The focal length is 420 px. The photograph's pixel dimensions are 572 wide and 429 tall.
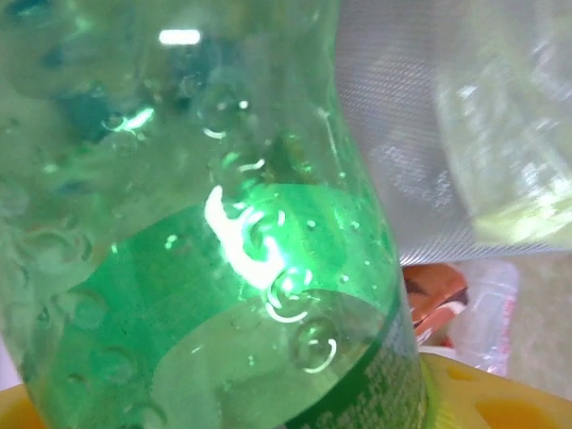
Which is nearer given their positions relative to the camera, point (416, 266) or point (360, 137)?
point (360, 137)

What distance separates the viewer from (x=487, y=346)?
383 millimetres

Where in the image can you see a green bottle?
(215, 284)

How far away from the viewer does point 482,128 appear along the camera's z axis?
175 mm

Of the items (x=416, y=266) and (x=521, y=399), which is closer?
(x=521, y=399)

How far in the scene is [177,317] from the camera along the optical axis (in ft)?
0.136

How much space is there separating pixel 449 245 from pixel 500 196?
67 millimetres

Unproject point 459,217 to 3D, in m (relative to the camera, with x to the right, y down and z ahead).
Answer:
(0.088, 0.002, 0.215)

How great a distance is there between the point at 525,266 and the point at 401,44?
0.419 m

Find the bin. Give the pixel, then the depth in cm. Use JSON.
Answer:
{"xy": [423, 125], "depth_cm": 20.7}

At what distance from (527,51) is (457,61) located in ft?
0.105

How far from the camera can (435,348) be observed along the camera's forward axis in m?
0.368

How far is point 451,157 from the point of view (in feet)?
0.645

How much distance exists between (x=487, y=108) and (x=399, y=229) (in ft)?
0.332

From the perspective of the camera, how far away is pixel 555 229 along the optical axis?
0.174m

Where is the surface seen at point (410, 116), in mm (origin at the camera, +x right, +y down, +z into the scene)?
(63, -49, 214)

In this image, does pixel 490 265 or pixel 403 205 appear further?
pixel 490 265

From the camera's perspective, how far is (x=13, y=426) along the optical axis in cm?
6.5

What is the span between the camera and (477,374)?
0.266 feet
